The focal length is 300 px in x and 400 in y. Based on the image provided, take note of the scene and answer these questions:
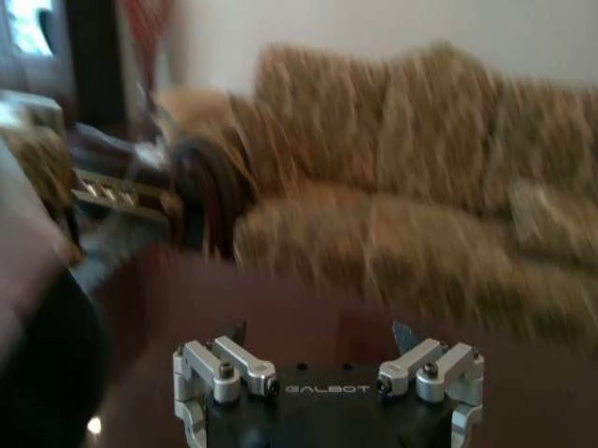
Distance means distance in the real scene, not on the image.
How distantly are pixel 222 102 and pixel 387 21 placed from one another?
0.992m

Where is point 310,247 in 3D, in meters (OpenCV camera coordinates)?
(0.029, 0.056, 1.138)

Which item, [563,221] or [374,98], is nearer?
[563,221]

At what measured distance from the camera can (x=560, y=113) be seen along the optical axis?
1.380m

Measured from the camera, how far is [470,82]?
1465mm

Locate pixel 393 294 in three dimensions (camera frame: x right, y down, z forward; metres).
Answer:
(0.326, 0.180, 1.089)

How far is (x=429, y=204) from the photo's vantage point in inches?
59.72

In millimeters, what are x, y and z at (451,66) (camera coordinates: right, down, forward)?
(733, -596, 1489)

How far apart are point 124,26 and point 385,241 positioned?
213.7 cm

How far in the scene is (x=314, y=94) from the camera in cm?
161.5

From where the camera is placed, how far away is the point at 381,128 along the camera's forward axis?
5.189 ft

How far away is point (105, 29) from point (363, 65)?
172.2 centimetres

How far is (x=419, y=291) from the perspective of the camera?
1065 mm

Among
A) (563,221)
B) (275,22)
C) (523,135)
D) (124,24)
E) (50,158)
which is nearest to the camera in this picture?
(50,158)

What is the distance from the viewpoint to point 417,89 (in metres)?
1.518

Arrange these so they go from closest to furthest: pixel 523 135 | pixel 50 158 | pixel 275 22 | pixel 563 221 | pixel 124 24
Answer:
pixel 50 158 < pixel 563 221 < pixel 523 135 < pixel 275 22 < pixel 124 24

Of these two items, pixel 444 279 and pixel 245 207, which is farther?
pixel 245 207

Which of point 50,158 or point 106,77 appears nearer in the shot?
point 50,158

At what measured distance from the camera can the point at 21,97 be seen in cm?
171.5

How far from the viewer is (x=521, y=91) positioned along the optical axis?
1.431m

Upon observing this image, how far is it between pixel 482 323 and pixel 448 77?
3.024ft

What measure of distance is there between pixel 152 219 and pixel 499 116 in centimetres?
171.5

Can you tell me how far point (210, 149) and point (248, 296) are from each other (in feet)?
2.127
